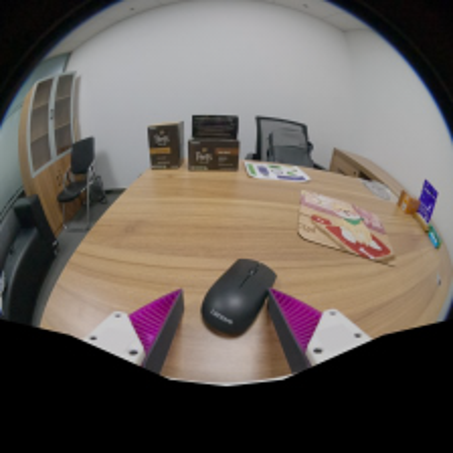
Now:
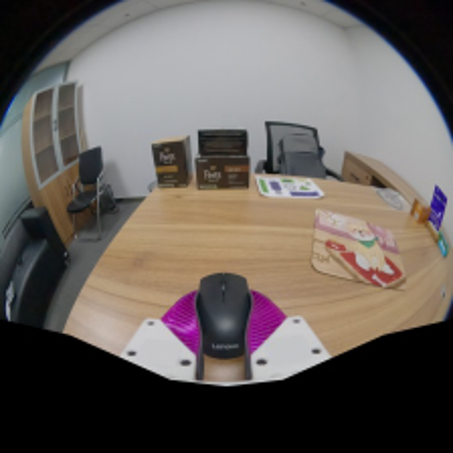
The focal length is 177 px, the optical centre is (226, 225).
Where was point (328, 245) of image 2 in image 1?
[314, 219]
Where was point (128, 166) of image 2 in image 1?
[119, 157]
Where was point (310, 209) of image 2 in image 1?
[296, 190]
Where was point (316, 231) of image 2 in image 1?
[302, 207]
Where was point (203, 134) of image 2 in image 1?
[196, 119]
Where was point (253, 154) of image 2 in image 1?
[243, 148]
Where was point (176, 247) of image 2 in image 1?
[168, 216]
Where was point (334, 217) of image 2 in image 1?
[320, 197]
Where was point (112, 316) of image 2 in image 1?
[100, 278]
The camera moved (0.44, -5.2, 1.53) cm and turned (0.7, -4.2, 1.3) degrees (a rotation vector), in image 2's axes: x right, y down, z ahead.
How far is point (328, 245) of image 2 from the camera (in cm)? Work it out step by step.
In image 1: (314, 219)
Lens distortion: too large to triangulate
Depth by eye: about 30.2 cm
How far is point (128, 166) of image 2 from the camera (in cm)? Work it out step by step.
In image 1: (119, 157)
Lens distortion: too large to triangulate
Depth by eye: about 169.7 cm
